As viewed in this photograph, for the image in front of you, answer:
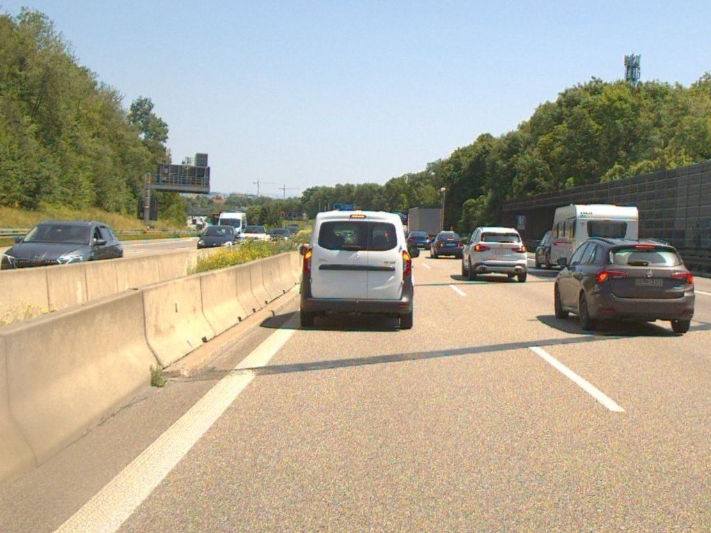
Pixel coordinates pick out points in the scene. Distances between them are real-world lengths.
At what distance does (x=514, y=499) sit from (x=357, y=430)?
8.12 ft

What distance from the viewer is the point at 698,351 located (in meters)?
14.9

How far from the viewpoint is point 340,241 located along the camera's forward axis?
54.8ft

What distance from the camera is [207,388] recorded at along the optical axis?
425 inches

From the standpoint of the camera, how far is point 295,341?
51.0 ft

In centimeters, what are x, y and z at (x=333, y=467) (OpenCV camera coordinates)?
(-13, 123, 730)

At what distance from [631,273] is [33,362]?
446 inches

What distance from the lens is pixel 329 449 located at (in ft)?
25.9

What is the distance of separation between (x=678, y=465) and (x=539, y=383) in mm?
4150

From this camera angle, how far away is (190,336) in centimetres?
1322

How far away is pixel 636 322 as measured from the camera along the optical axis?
1773 centimetres

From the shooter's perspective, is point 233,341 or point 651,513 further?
point 233,341

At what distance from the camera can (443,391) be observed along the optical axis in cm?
1089

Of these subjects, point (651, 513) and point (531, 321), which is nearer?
point (651, 513)

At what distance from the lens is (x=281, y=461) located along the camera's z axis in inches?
296

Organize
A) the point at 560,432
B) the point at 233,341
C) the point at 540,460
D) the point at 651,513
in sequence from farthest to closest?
the point at 233,341 > the point at 560,432 > the point at 540,460 > the point at 651,513

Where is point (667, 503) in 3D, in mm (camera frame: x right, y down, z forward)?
(1785, 1296, 6383)

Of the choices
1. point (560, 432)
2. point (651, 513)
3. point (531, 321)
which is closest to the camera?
point (651, 513)

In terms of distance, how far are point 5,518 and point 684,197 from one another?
174ft

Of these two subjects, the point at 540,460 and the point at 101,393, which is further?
the point at 101,393

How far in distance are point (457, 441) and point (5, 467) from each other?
315cm

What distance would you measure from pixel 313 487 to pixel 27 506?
161cm

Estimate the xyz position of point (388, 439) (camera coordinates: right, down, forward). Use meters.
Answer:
(0.25, 1.22, 8.38)
